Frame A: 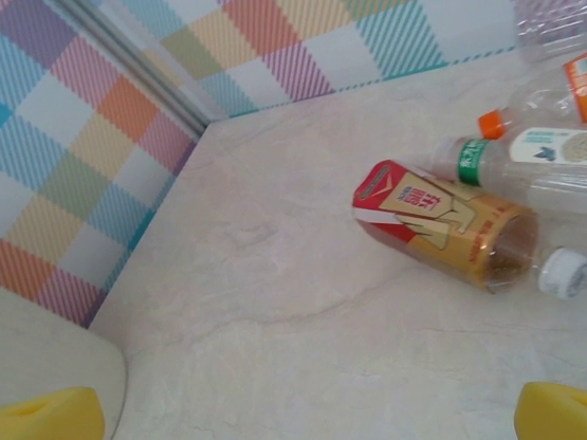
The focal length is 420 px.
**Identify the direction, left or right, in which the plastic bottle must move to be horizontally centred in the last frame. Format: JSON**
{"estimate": "left"}

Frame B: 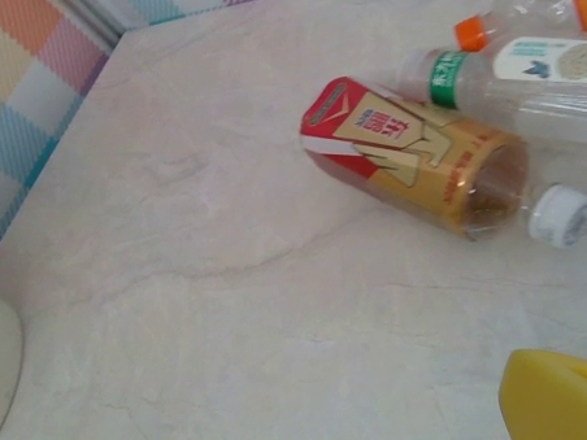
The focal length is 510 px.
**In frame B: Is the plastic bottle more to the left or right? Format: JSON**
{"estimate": "right"}

